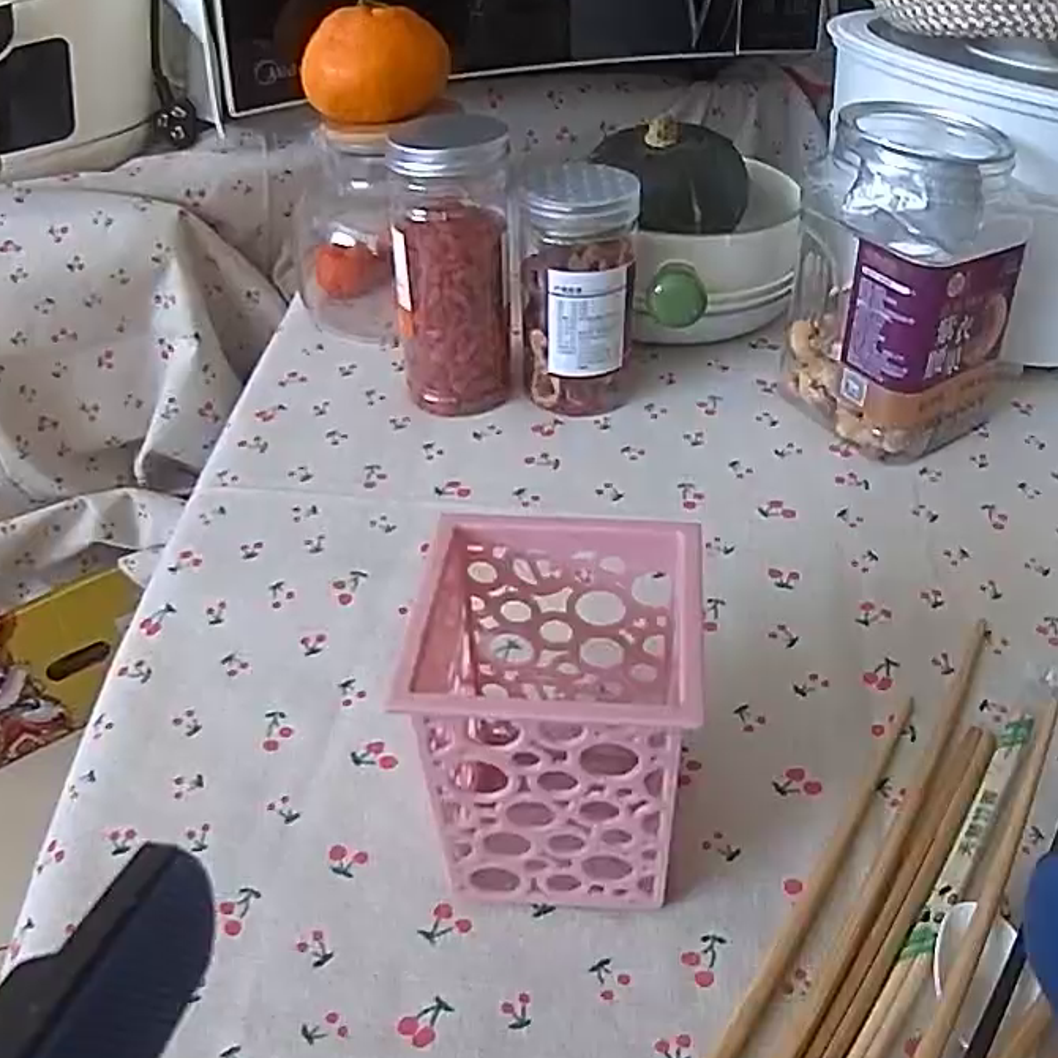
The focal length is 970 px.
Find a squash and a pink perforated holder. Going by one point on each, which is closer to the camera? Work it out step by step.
Squash: pixel (697, 182), depth: about 51.4 cm
Pink perforated holder: pixel (556, 774), depth: about 25.4 cm
Comparison: 25.4 < 51.4
Closer to the camera: pink perforated holder
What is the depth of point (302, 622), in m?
0.387
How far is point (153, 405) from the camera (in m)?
0.638
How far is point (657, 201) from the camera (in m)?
0.509
